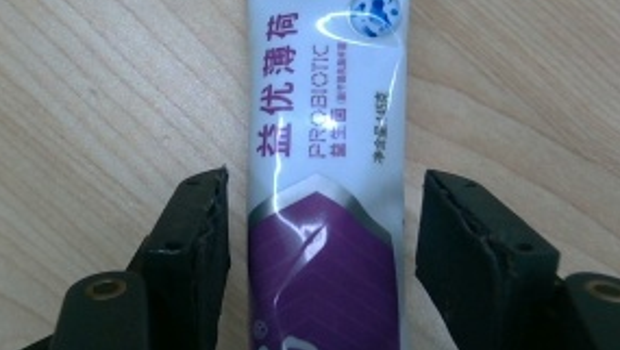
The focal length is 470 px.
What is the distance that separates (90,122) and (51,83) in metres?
0.016

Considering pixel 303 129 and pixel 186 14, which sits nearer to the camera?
pixel 303 129

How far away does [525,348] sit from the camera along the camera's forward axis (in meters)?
0.072

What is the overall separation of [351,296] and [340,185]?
2.3 cm

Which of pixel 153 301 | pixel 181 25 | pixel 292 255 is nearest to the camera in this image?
pixel 153 301

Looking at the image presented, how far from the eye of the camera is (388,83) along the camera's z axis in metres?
0.108

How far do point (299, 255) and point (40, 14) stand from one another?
99mm

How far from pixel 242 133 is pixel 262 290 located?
0.047m

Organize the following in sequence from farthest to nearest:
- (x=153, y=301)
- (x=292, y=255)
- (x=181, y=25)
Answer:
(x=181, y=25)
(x=292, y=255)
(x=153, y=301)

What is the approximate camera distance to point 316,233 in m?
0.097

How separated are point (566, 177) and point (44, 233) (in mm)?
136

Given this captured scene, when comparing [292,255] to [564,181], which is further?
[564,181]

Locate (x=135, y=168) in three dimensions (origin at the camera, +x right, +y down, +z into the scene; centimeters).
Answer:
(-4.5, -0.2, 12.0)

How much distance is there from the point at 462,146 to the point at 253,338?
74mm

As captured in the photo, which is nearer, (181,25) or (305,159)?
(305,159)

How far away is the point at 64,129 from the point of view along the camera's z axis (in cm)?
12.0

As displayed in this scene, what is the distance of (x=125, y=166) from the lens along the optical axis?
0.119 meters

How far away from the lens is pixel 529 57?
5.35 inches

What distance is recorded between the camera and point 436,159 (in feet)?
0.418

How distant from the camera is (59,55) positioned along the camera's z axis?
0.407 ft

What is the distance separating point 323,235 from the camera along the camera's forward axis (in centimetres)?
9.7

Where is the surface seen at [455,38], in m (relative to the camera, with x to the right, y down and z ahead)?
(0.041, -0.039, 0.135)

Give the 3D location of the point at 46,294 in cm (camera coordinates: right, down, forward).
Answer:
(-6.4, 2.9, 11.1)
